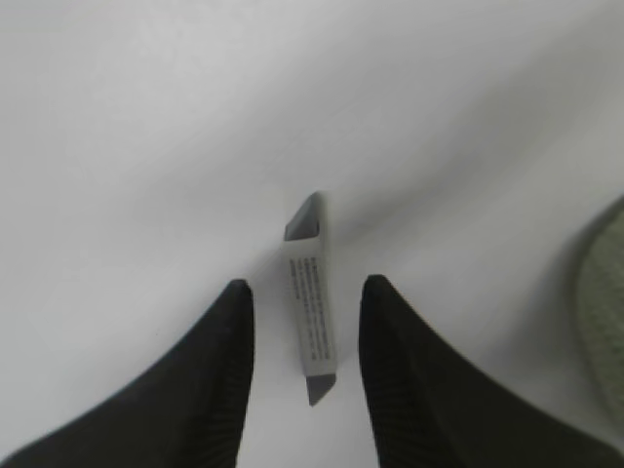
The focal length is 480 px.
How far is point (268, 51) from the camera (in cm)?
12.1
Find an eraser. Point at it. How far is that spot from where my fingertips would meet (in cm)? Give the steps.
Where the fingertips would meet: at (309, 317), depth ≈ 12.1 cm
Eraser: at (310, 312), depth ≈ 13.5 cm
Forward = object depth − fingertip depth = 13.5 − 12.1 = 1.4 cm
Right of the fingertips ≈ 0.0 cm
Down from the fingertips ≈ 0.1 cm
Total distance = √(forward² + right² + down²) = √(1.4² + 0.0² + 0.1²) = 1.4 cm
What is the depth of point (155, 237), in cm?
13.9
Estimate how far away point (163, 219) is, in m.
0.138
